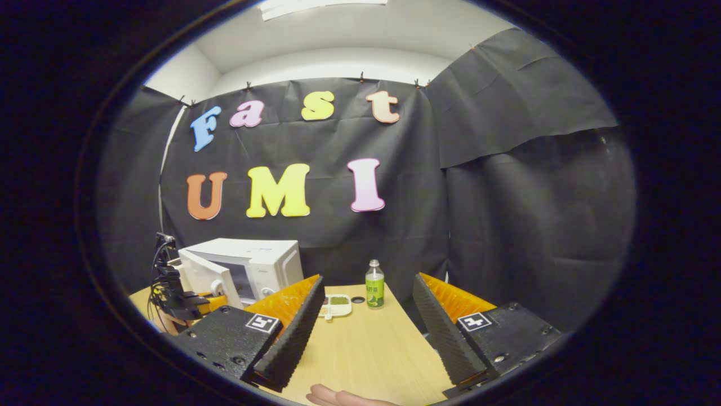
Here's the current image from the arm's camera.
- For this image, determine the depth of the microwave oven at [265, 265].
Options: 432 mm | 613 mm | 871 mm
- 432 mm
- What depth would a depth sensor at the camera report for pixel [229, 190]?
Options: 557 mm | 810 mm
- 810 mm
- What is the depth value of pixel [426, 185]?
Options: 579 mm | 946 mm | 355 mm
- 946 mm
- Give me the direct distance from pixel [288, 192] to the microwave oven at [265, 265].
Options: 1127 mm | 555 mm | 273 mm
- 555 mm
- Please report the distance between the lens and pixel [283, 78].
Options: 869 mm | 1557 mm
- 869 mm
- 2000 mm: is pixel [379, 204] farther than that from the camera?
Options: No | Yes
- No
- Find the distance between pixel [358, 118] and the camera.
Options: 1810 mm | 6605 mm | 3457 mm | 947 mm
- 947 mm
